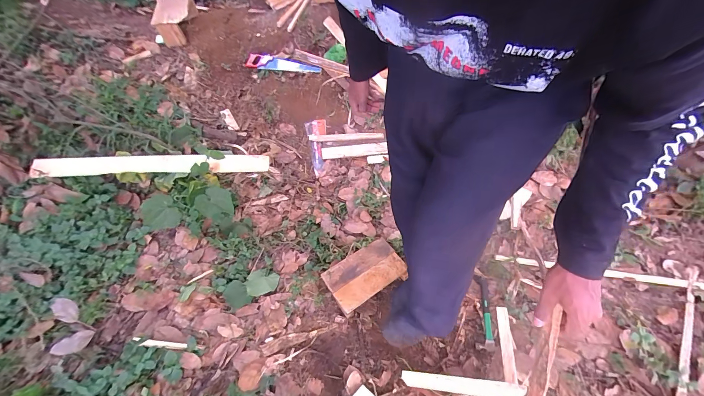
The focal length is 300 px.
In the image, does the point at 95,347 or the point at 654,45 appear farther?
the point at 95,347

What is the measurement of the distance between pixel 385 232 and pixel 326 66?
94.0 centimetres

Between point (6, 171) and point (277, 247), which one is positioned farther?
point (6, 171)

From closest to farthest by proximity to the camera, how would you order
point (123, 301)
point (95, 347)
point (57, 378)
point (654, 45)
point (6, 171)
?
point (654, 45) → point (57, 378) → point (95, 347) → point (123, 301) → point (6, 171)

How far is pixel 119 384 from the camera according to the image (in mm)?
871

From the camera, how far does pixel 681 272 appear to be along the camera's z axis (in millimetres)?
1050

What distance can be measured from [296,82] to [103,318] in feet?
4.38

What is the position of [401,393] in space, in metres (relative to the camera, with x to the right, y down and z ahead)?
(0.147, 0.578, 0.883)

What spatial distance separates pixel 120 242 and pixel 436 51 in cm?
145.4

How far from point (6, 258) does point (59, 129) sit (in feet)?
2.24

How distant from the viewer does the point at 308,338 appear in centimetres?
101.4

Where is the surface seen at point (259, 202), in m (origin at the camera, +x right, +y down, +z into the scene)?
(-0.422, 0.019, 1.373)

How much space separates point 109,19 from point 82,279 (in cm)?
192.1

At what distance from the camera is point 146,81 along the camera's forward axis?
5.594 ft

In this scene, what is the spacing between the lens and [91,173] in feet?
4.66

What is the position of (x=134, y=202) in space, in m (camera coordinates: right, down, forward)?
(-1.042, 0.019, 1.435)

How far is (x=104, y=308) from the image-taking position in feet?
3.55

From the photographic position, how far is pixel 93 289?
3.703ft

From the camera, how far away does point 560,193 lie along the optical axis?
4.344 ft

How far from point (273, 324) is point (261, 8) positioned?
1.87m

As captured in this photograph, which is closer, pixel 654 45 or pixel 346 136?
pixel 654 45

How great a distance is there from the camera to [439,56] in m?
0.35

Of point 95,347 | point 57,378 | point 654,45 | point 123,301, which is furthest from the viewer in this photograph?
point 123,301
